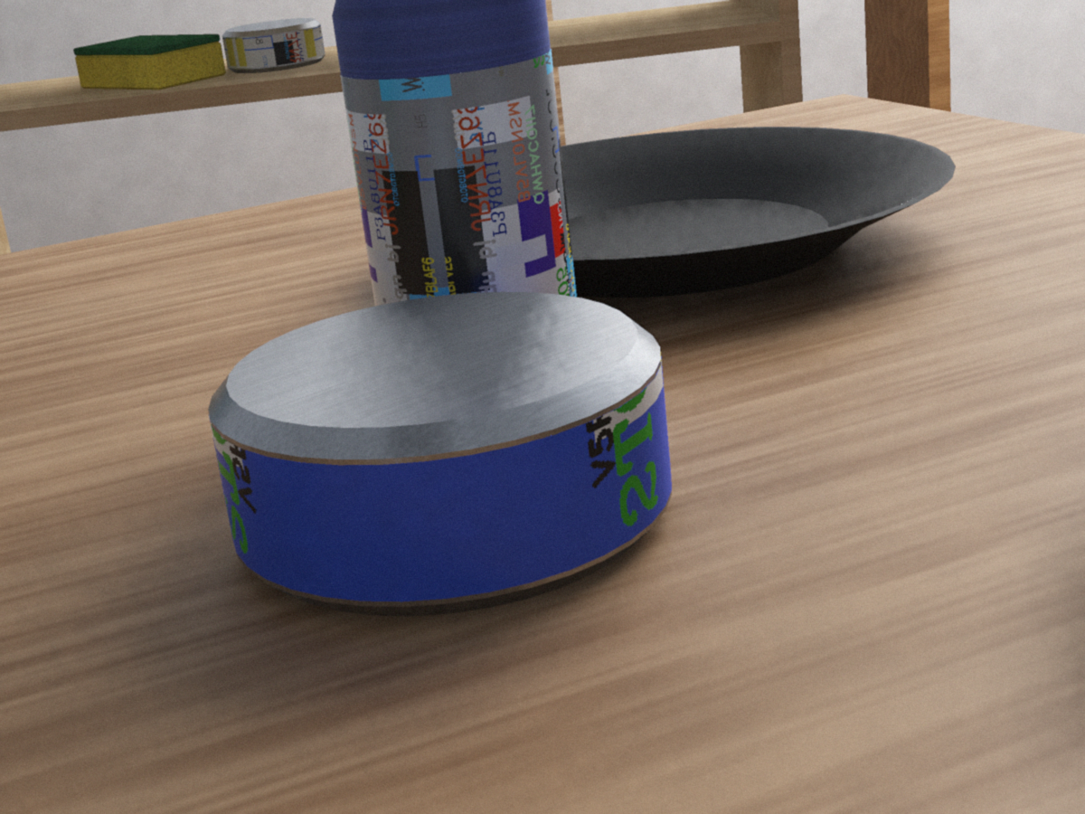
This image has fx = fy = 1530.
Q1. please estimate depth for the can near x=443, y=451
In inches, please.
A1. 9.8

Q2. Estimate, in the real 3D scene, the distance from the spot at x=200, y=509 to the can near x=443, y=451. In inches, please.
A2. 3.6

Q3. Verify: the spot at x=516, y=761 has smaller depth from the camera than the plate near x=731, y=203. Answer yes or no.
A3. Yes.

